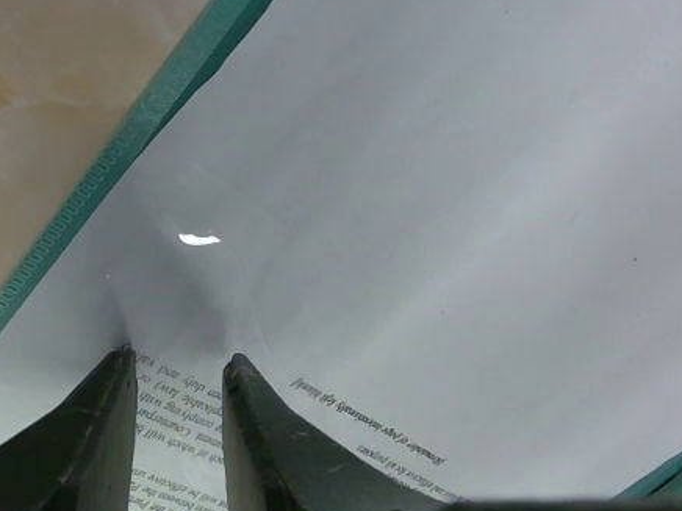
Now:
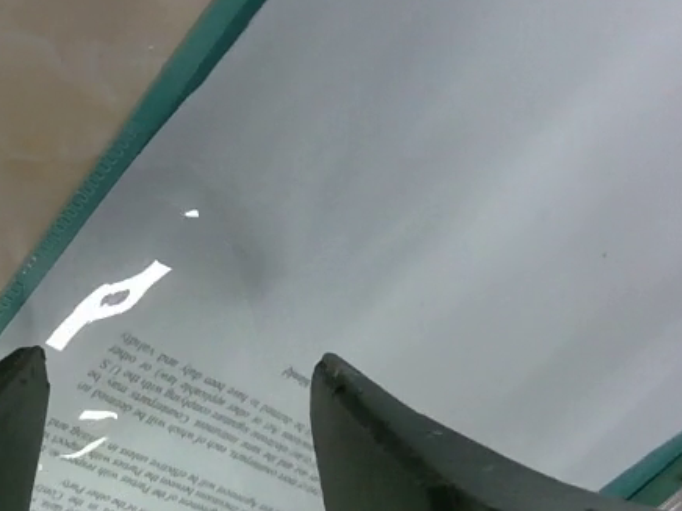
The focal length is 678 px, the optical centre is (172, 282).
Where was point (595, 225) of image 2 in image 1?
[653, 216]
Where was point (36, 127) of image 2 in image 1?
[79, 65]
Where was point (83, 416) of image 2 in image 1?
hidden
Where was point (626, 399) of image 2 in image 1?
[655, 401]
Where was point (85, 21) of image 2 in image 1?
out of view
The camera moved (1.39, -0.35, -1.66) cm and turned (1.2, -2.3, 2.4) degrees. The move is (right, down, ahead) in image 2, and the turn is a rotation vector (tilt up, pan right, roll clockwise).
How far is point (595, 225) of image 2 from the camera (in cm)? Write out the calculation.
Same point in image 1: (653, 216)
Lens distortion: too large to triangulate
Depth by eye ≈ 18.4 cm
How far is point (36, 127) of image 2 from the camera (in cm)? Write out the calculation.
Same point in image 1: (79, 65)
Lens distortion: small
Without the rotation = (79, 65) rotated by (-1.2, 2.3, -2.4) degrees = (98, 85)
Disparity in x = 98 − 36 = 62 px
Pixels from centre = 98 − 172 = -74 px
Depth = (focal length × move right − pixels from centre × move ahead) / disparity = (678 × 1.39 − (-74) × (-1.66)) / 62 = (942.42 − 122.84) / 62 = 819.58 / 62 = 13.2 cm
